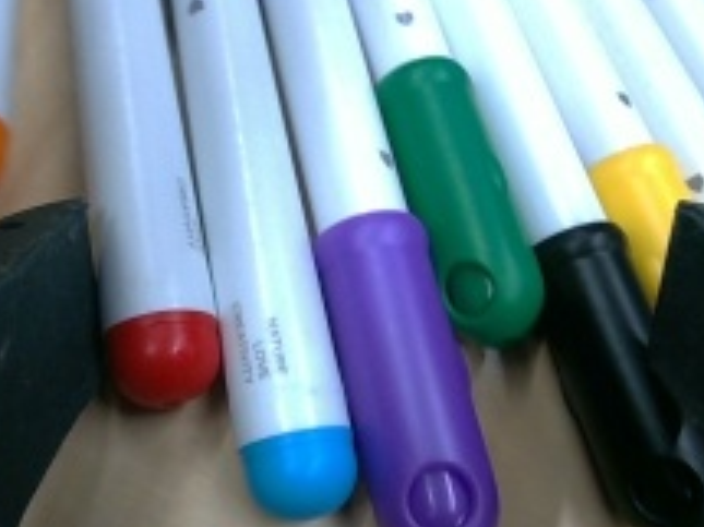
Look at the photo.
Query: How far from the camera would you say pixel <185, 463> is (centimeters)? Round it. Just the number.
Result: 10
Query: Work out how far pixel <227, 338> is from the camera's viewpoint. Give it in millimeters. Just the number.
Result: 95
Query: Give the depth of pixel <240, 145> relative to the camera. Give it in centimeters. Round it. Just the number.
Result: 10
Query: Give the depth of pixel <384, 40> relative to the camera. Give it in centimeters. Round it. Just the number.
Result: 12
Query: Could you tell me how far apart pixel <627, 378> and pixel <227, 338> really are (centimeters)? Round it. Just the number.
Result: 6
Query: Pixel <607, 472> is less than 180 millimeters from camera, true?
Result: yes
